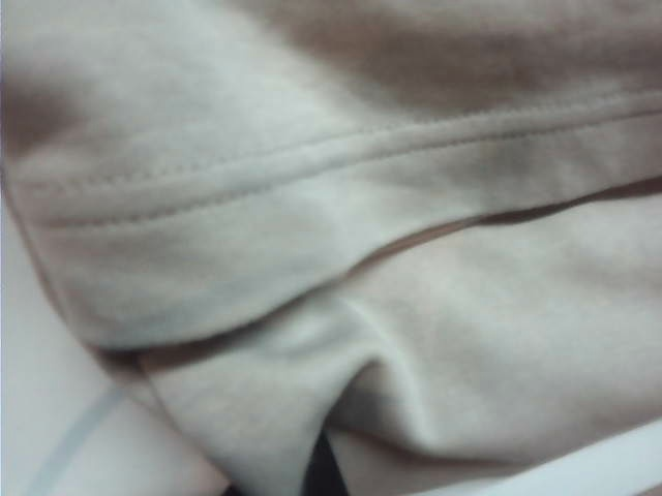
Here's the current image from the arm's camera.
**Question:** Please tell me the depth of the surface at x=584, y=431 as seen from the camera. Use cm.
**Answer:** 11.2

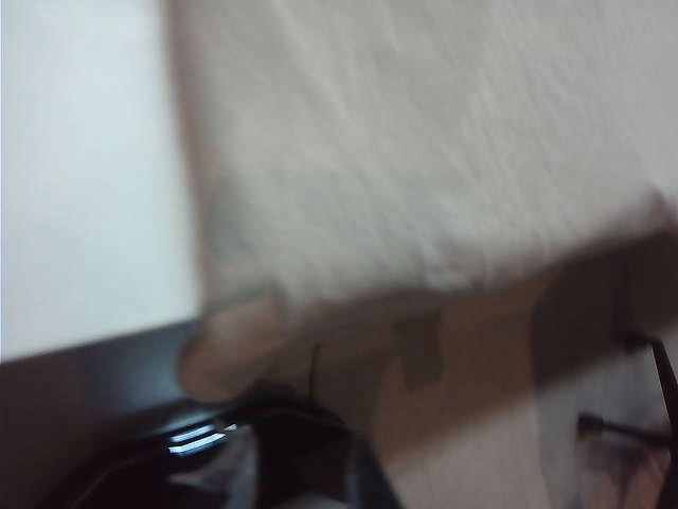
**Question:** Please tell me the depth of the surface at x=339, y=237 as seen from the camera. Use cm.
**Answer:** 15.9

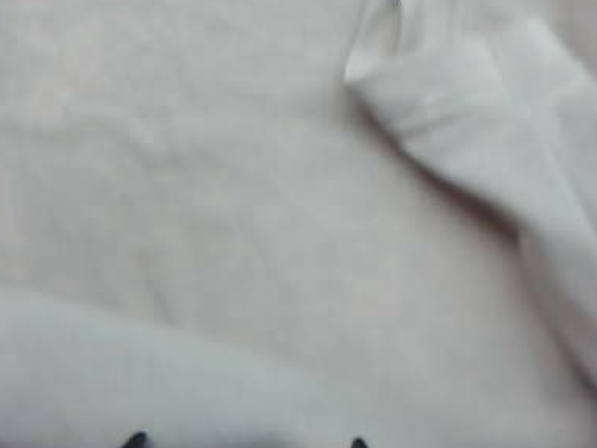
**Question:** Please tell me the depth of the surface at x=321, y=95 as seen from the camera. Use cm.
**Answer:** 26.9

